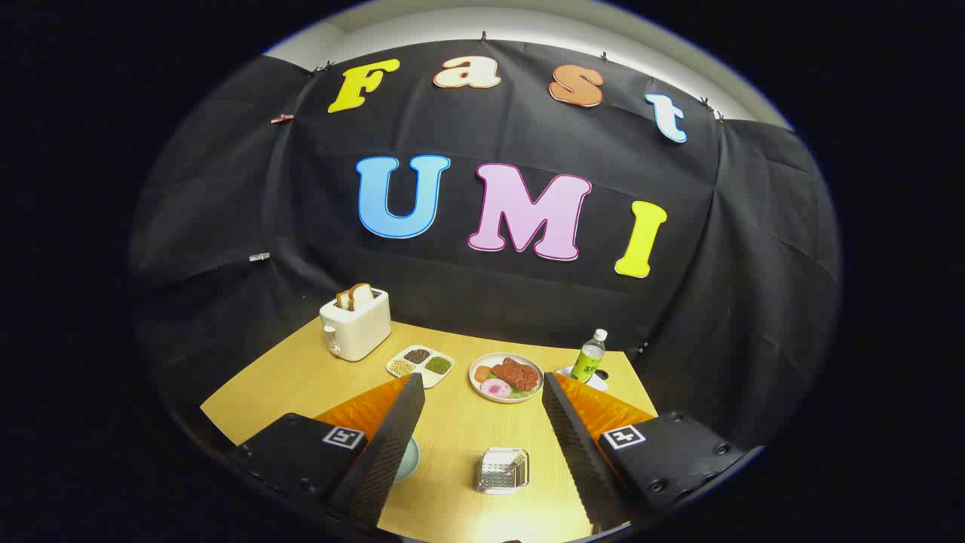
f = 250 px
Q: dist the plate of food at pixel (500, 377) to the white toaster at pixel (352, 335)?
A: Roughly 41.9cm
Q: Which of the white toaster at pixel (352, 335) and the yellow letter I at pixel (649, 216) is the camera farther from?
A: The yellow letter I
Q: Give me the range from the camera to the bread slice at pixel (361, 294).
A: Roughly 65.4cm
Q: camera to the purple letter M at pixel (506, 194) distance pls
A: Roughly 69.6cm
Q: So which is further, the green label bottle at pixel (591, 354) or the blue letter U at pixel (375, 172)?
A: The blue letter U
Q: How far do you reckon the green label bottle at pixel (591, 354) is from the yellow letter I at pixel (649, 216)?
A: Roughly 55.5cm
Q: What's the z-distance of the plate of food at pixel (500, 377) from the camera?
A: Roughly 61.5cm
